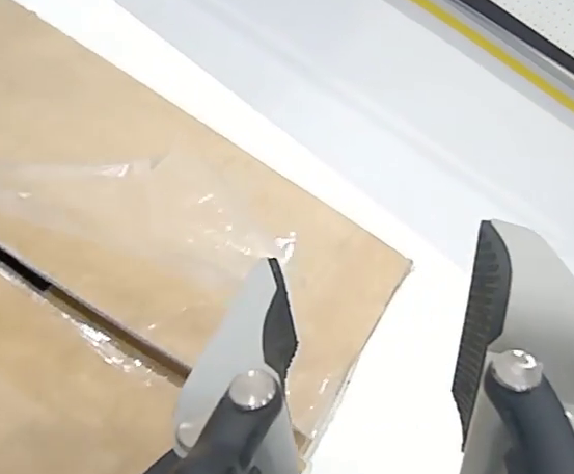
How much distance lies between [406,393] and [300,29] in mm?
1543

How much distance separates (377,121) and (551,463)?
154.3cm

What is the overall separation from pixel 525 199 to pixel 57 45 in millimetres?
1503

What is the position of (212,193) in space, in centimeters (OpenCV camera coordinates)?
(-3.6, -1.9, 25.6)

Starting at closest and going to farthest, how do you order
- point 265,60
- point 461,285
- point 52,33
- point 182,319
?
point 182,319, point 52,33, point 461,285, point 265,60

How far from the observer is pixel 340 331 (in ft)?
0.74

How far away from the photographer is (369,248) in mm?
259

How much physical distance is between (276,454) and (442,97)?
5.842 feet

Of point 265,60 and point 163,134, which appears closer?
point 163,134

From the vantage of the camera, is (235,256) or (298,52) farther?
(298,52)

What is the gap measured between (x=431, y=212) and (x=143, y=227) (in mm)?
1230

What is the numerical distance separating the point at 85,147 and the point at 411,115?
147.4 centimetres

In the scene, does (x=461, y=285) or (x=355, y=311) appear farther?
(x=461, y=285)

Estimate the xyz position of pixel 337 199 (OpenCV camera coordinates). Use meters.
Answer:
(0.047, -0.034, 0.501)

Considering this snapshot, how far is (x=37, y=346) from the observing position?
0.652 ft

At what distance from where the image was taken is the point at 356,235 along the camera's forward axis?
0.26m

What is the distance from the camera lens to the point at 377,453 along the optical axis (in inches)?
14.45

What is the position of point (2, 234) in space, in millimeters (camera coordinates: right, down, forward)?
(-108, 0, 220)

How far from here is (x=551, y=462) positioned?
0.07m

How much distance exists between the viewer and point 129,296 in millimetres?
214

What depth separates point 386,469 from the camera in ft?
1.19

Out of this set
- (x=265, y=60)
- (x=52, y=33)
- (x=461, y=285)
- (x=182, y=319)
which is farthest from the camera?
(x=265, y=60)

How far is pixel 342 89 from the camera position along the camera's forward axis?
5.220ft
